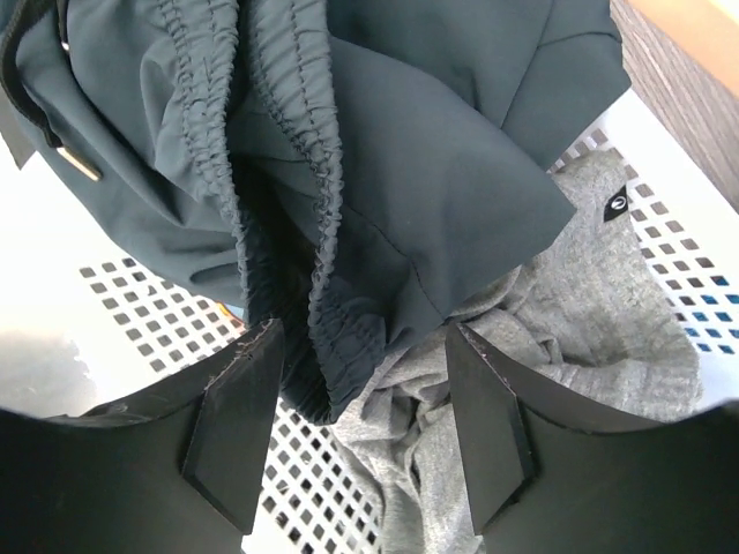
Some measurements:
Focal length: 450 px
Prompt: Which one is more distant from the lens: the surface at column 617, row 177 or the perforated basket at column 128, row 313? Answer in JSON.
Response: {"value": "perforated basket at column 128, row 313"}

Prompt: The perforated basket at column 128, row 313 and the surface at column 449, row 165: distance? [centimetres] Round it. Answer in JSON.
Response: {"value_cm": 19}

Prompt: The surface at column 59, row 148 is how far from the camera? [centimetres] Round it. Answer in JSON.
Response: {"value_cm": 20}

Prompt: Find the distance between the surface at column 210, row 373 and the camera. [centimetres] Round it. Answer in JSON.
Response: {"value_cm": 9}

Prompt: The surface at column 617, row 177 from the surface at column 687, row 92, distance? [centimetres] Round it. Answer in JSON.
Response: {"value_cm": 14}

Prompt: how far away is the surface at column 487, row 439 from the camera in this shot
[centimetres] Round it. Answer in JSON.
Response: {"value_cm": 10}

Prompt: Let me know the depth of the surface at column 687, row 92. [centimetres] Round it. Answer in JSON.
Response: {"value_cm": 28}

